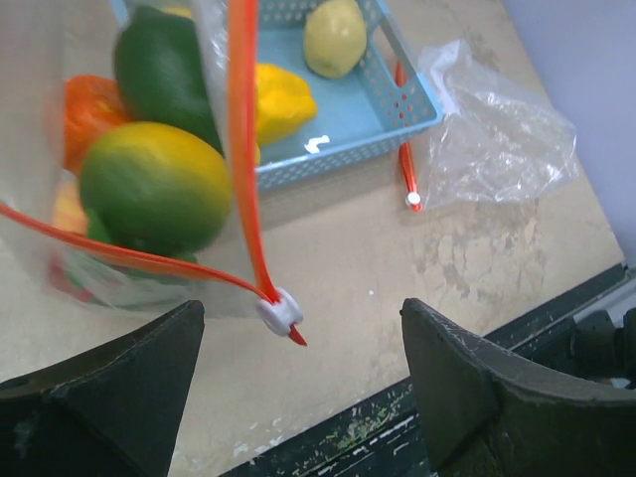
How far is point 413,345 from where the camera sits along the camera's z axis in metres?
0.13

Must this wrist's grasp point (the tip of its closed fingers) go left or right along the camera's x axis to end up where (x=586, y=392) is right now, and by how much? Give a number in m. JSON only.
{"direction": "right", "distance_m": 0.050}

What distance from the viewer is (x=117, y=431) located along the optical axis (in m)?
0.08

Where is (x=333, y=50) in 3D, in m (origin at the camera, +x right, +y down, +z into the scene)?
(0.012, -0.216, 0.434)

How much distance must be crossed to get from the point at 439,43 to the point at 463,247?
34.5 centimetres

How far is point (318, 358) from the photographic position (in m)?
0.38

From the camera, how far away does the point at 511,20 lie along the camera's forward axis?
742 millimetres

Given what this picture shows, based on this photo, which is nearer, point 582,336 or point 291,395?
point 291,395

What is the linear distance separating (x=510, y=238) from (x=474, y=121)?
0.18m

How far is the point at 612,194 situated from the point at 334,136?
0.57 metres

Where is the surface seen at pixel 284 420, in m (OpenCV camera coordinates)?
(-0.034, 0.161, 0.346)

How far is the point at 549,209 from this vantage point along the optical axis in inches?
24.12

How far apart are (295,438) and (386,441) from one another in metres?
0.10

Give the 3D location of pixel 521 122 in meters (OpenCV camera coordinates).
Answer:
(0.257, -0.155, 0.497)

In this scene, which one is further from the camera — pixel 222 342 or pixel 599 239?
pixel 599 239

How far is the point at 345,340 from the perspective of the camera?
1.293 ft

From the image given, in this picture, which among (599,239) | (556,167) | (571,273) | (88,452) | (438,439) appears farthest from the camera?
(599,239)

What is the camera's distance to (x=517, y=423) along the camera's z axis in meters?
0.06

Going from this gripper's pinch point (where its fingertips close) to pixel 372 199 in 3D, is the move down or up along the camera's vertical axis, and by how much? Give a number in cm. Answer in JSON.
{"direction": "up", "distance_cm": 7.6}

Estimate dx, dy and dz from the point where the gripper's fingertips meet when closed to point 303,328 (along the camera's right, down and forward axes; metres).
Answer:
(-0.011, 0.060, 0.230)

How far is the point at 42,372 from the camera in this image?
80 millimetres

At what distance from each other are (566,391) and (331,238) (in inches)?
14.22

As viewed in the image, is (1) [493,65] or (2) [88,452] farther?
(1) [493,65]

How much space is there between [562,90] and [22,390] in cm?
89.0

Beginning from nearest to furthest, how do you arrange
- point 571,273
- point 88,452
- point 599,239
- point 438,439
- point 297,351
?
point 88,452
point 438,439
point 297,351
point 571,273
point 599,239

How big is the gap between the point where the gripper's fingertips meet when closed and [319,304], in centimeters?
24.7

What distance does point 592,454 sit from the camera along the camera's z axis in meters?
0.05
